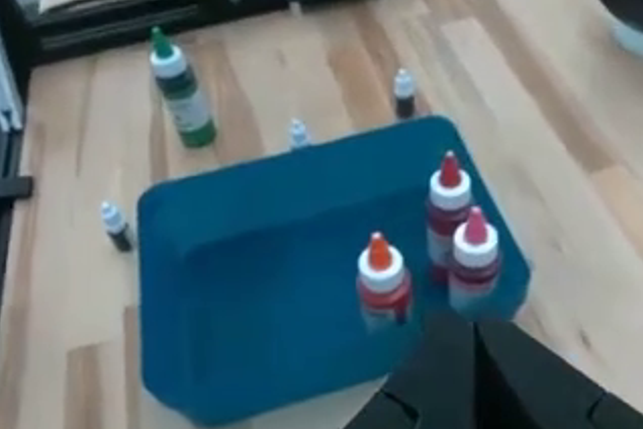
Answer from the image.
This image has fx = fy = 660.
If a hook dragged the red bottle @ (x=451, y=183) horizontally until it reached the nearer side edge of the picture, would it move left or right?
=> Right
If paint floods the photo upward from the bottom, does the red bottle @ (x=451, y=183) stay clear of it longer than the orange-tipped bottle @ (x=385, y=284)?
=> Yes
